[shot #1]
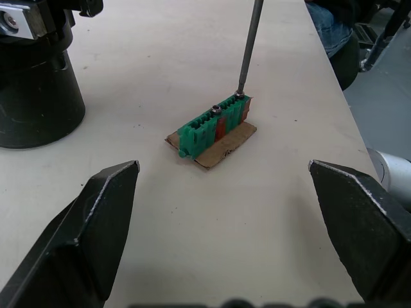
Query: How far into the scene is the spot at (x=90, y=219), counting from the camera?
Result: 6.2 centimetres
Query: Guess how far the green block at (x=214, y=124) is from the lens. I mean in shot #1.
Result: 11.9 centimetres
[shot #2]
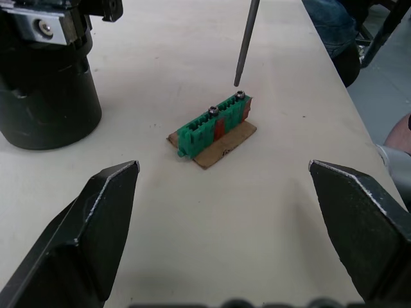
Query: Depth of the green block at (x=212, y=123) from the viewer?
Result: 12.1 centimetres
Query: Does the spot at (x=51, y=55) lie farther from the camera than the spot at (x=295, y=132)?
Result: no
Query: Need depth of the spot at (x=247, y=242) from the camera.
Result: 9.5 centimetres
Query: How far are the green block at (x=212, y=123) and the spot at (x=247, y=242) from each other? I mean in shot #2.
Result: 5.5 centimetres
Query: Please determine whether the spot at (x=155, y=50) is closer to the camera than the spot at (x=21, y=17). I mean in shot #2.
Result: no
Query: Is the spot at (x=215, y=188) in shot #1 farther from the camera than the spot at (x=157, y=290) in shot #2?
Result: yes
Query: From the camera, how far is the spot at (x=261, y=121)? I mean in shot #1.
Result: 14.3 centimetres
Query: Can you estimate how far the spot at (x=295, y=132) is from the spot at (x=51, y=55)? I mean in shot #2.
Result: 11.9 centimetres
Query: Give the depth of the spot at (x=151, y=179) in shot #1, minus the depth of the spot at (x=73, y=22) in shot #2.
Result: 2.8 centimetres
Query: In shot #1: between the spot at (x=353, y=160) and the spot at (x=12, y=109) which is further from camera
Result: the spot at (x=353, y=160)
